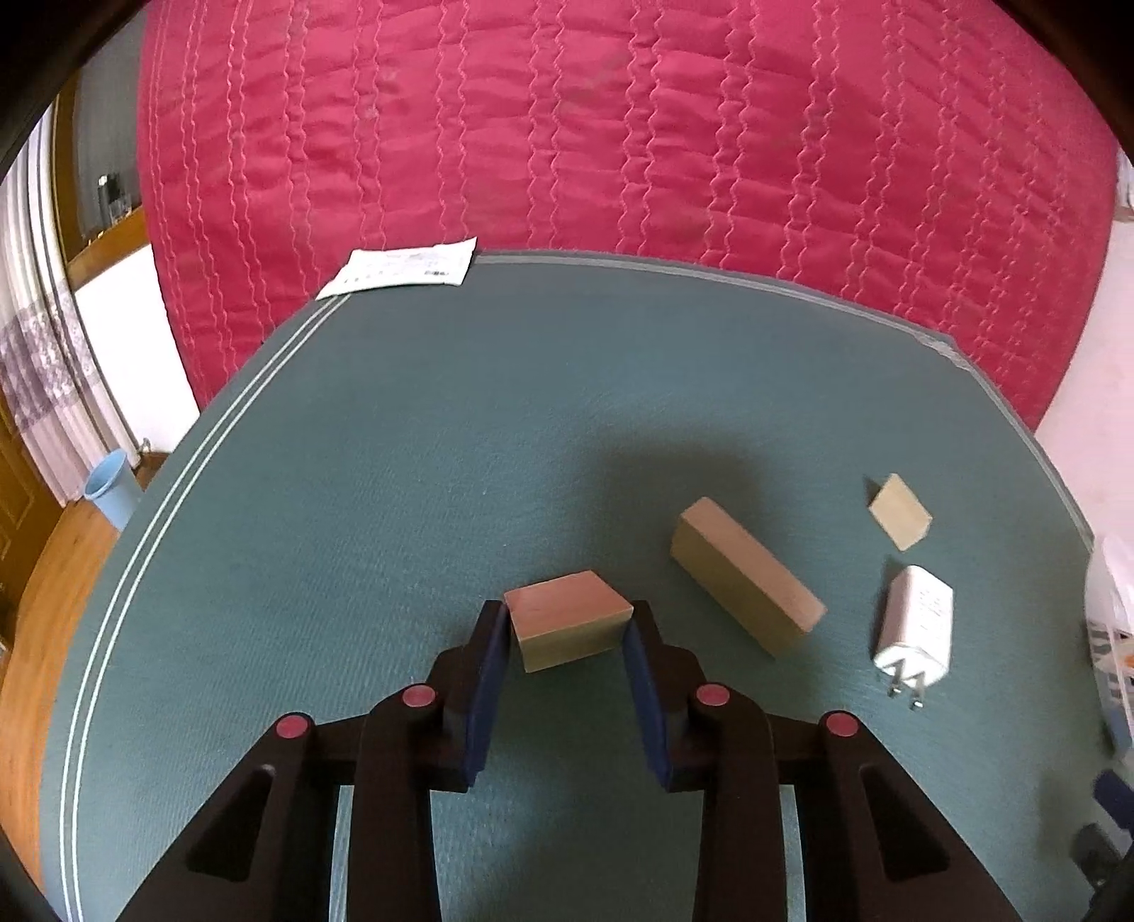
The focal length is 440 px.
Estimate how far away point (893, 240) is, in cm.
37.3
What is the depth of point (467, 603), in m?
0.151
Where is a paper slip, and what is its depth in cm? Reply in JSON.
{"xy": [443, 264], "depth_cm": 36.4}
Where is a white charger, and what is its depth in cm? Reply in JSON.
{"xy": [915, 642], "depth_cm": 11.8}
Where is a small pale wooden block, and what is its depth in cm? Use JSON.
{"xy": [565, 619], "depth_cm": 11.2}
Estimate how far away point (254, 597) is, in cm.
14.4
